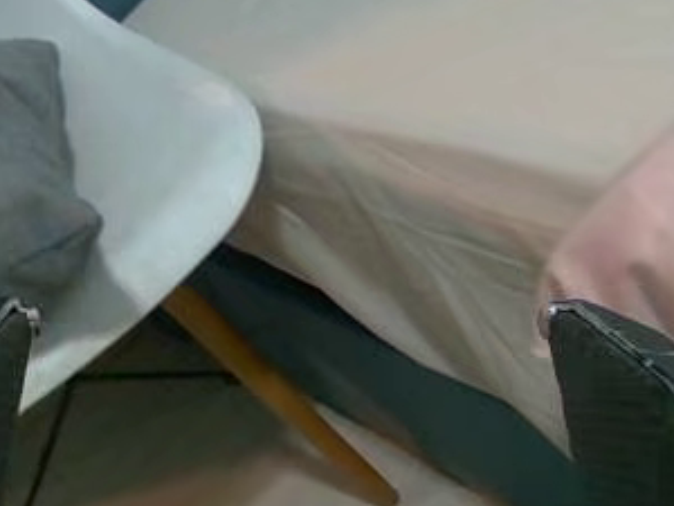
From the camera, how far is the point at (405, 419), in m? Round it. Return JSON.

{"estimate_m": 0.89}

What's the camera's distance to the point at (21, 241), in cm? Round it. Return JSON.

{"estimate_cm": 50}

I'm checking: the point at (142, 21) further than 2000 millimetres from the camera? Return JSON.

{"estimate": false}

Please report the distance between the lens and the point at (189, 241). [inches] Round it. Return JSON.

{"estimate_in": 24}

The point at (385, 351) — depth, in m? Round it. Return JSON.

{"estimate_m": 0.82}

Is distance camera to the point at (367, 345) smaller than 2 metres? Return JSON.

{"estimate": true}

